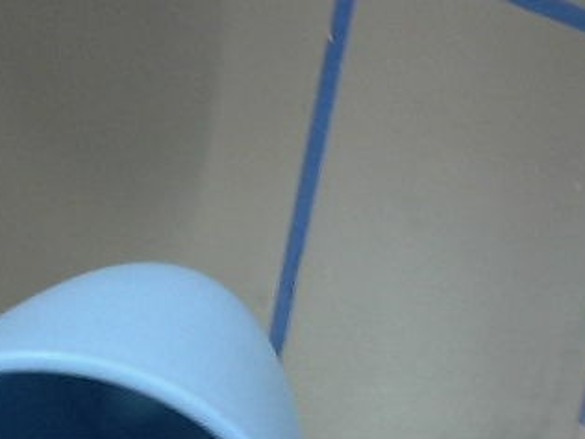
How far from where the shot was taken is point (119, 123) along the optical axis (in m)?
0.302

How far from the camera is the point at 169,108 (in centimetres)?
31.3

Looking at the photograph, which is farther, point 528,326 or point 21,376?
point 528,326

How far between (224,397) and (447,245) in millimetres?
299

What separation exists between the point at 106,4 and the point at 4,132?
0.054 m

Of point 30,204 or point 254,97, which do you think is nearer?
point 30,204

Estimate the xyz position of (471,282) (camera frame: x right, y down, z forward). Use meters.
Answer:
(0.088, 0.031, 0.433)

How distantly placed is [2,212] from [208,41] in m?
0.095

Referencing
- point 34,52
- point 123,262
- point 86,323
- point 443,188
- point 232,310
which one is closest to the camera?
point 86,323

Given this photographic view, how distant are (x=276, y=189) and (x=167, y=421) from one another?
13.6 cm

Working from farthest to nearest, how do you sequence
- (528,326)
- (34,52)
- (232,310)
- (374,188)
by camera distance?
(528,326) → (374,188) → (34,52) → (232,310)

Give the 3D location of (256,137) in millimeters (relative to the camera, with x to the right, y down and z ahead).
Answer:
(-14, -31, 338)

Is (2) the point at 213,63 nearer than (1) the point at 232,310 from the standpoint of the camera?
No

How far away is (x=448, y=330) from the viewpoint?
0.432 m

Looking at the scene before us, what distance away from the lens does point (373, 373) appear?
406 mm

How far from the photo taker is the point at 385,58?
14.48 inches

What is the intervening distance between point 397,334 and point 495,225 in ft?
0.246

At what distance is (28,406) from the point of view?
19.9 cm

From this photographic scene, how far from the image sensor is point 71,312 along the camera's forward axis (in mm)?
141

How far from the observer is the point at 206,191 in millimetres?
330

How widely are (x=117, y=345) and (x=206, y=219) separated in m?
0.206

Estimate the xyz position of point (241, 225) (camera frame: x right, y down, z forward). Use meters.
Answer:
(-0.020, 0.002, 0.343)

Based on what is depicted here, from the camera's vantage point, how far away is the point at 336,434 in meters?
0.401
